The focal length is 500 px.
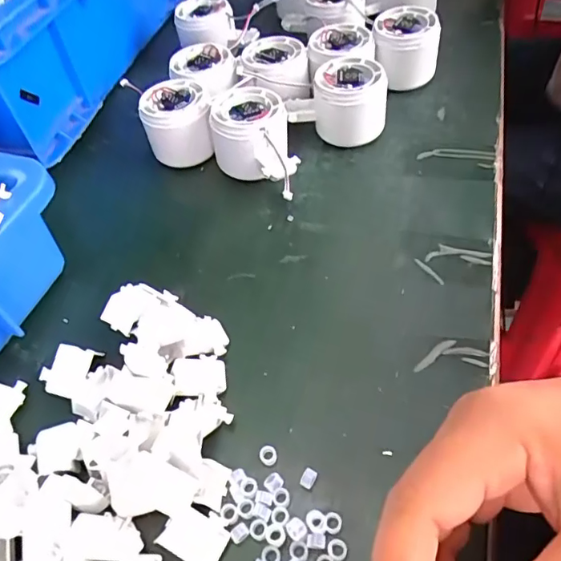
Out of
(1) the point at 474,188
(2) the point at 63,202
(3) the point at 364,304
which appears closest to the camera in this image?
(3) the point at 364,304

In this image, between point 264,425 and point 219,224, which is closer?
point 264,425

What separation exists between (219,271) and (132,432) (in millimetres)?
125

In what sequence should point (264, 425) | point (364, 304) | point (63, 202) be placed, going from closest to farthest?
point (264, 425)
point (364, 304)
point (63, 202)

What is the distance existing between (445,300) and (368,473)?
0.386 feet

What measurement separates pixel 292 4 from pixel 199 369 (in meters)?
0.391

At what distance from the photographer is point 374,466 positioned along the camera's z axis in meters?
0.259

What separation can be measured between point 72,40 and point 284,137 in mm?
211

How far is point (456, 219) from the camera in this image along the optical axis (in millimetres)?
354

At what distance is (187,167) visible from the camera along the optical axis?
424 millimetres

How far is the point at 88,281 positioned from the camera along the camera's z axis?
0.361m

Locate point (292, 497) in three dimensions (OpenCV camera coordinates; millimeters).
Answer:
(6, 108, 251)

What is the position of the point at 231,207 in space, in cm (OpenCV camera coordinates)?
(-3.8, -5.7, 39.4)

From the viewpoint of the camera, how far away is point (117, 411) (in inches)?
10.76

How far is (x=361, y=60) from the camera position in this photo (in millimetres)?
406

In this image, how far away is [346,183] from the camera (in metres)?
0.390

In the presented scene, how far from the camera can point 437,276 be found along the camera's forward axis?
12.92 inches

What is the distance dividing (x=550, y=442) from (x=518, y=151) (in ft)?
1.963

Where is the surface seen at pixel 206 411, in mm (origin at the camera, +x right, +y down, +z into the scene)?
(-41, 73, 281)

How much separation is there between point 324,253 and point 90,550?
0.725 feet

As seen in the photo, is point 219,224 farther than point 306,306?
Yes

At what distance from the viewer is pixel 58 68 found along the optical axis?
1.407ft

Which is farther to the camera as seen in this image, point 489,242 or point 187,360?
point 489,242
